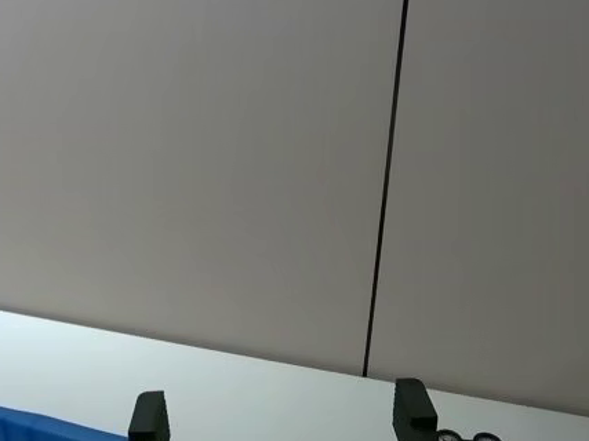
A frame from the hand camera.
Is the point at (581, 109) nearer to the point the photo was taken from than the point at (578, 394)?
yep
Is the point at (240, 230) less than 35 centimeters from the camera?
nope
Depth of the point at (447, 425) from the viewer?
50.3 centimeters
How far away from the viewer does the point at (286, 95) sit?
51.1 centimeters
